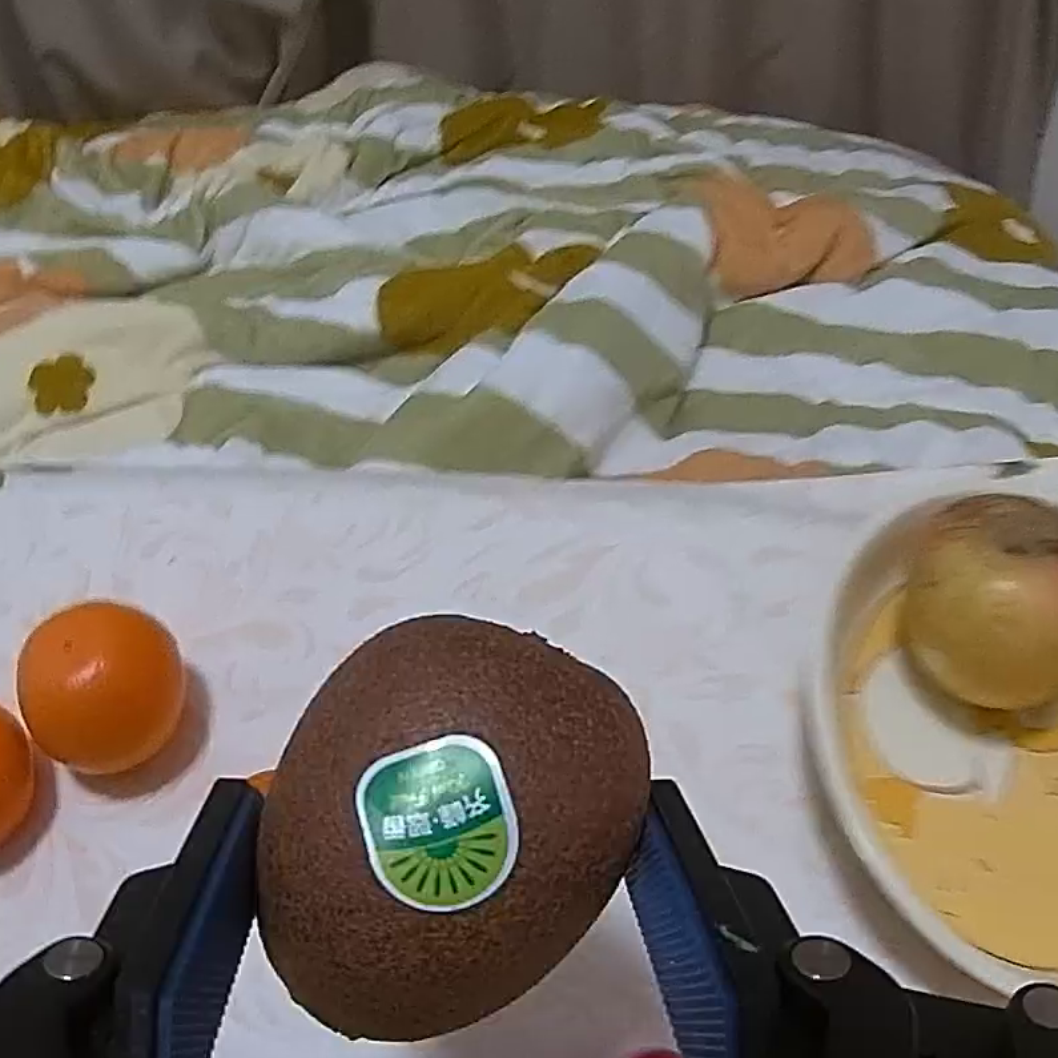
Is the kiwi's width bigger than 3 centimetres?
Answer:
Yes
